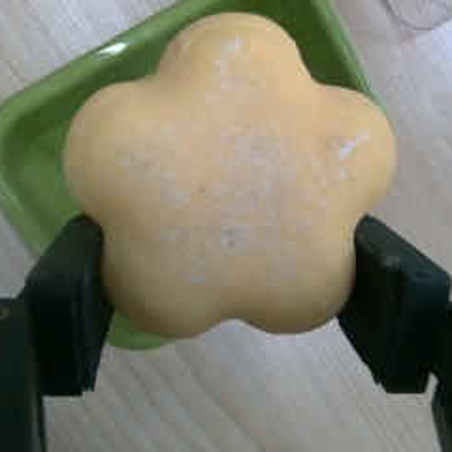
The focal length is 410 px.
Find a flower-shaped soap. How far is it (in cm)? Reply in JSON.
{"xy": [230, 174], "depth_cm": 7.0}
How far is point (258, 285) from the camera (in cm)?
7.4
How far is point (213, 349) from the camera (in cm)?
17.7
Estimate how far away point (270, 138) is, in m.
0.069
